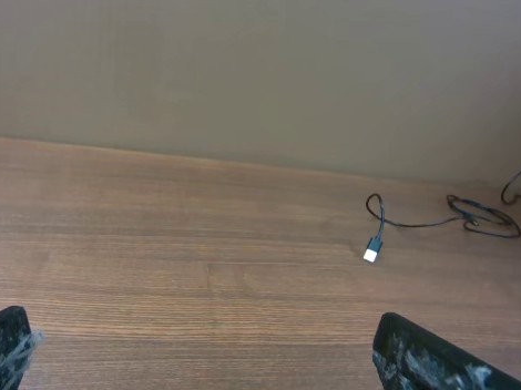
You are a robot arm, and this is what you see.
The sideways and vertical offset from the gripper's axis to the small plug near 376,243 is 8.3 inches to the right and 6.8 inches down.
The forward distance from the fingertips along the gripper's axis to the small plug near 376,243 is 12.2 inches.
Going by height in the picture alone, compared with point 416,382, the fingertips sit higher.
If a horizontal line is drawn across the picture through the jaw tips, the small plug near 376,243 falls above it.
